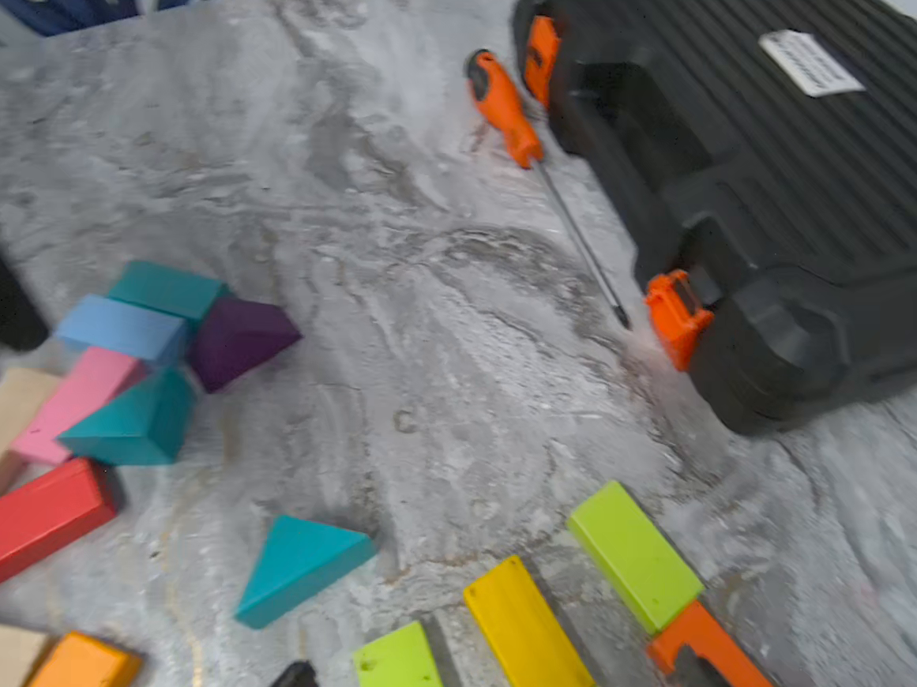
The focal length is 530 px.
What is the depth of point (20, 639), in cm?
21.0
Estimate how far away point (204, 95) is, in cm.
41.5
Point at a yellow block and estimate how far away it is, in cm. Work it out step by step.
Location: (528, 641)
Edges: (499, 659), (558, 624)
Span in pixels = sqrt((558 - 499)^2 + (659 - 624)^2) = 69 px
Real span ≈ 2.8 cm
Distance = focal length * real span / span in pixels = 530 * 2.8 / 69 = 21.5 cm
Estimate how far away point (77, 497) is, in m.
0.238
